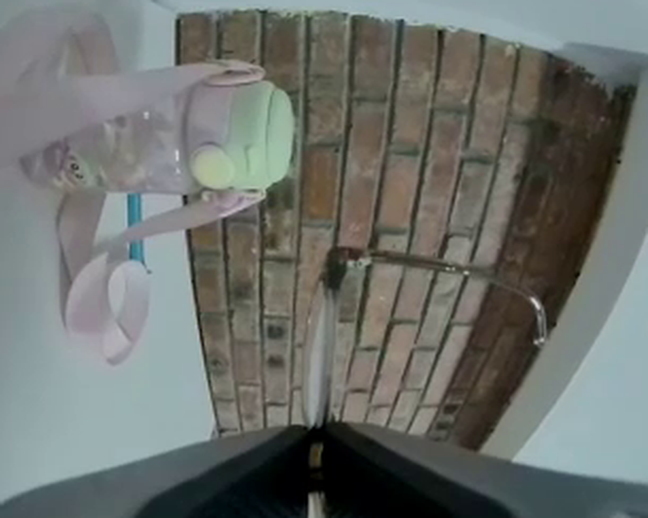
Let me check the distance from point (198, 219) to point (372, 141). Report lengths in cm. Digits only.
31.1

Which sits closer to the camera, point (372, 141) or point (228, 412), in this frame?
point (372, 141)

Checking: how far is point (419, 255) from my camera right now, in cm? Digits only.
52.7

